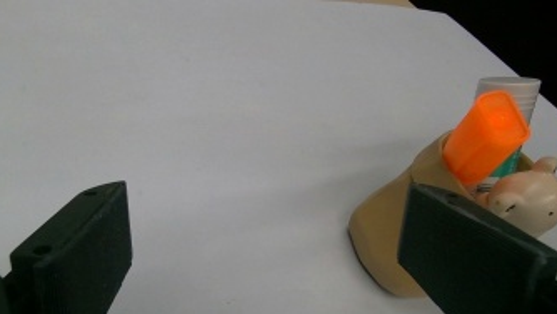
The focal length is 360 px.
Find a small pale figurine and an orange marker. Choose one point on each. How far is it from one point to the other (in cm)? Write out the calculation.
Small pale figurine: pixel (527, 196), depth ≈ 14.4 cm
Orange marker: pixel (491, 132), depth ≈ 14.1 cm
Difference in the image plane ≈ 3.0 cm
Depth difference = 14.4 - 14.1 = 0.3 cm
Total distance = sqrt(difference in the image plane^2 + depth difference^2) = sqrt(3.0^2 + 0.3^2) = 3.0 cm
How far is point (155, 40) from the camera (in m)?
0.296
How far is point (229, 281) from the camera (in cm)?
19.2
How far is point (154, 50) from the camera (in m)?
0.288
